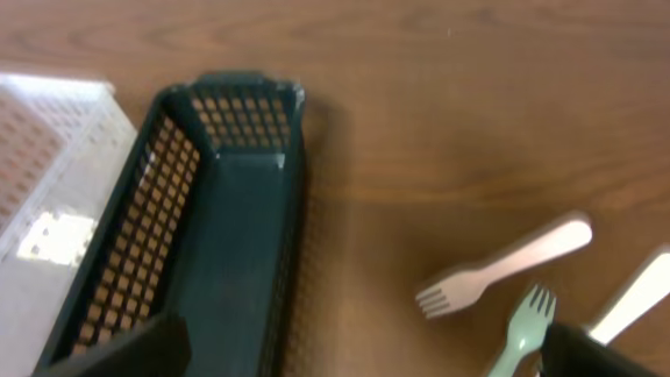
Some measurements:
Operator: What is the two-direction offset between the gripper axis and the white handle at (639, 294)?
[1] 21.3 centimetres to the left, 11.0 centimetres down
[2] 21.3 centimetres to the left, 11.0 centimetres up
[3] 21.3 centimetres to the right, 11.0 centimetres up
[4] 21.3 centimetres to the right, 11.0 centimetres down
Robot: 4
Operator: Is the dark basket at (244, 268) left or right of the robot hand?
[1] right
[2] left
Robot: 2
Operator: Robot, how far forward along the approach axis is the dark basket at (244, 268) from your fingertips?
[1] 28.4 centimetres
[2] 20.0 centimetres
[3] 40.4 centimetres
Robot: 2
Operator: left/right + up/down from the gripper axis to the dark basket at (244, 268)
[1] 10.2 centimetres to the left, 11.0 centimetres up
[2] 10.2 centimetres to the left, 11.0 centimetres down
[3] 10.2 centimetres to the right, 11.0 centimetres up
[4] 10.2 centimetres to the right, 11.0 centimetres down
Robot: 2
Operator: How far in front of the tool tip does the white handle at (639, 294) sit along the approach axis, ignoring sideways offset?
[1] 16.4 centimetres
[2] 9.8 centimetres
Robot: 1
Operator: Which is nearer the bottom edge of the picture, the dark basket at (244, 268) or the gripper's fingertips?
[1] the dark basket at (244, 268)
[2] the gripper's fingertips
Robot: 2
